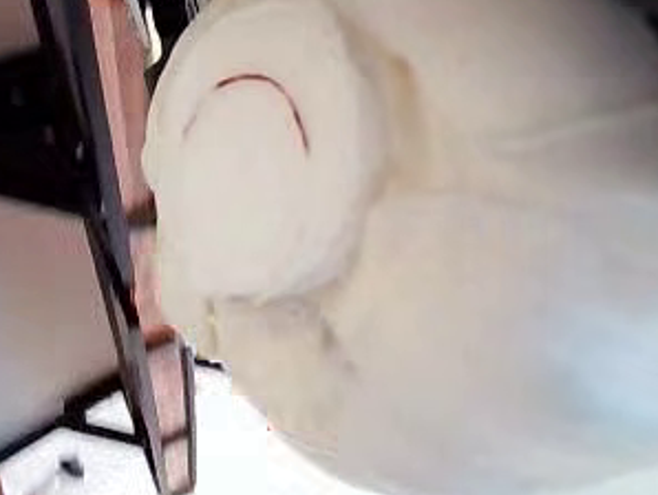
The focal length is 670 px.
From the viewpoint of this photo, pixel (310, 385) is 89 mm away.
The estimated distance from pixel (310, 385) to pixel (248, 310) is 13 mm.
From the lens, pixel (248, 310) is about 92 mm away.
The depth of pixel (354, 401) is 86 mm.
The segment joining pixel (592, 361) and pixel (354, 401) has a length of 29 mm.
